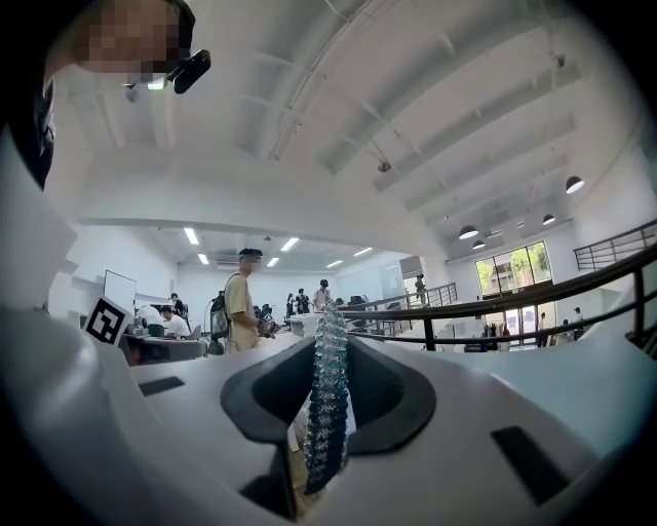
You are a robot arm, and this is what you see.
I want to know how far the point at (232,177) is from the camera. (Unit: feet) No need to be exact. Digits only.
6
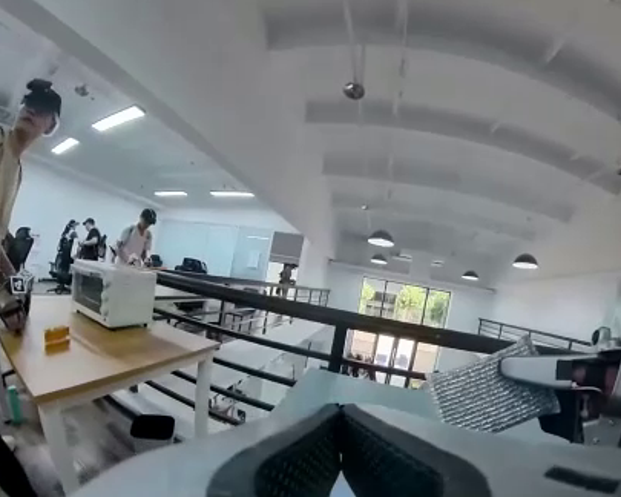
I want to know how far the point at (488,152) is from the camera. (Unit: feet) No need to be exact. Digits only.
10
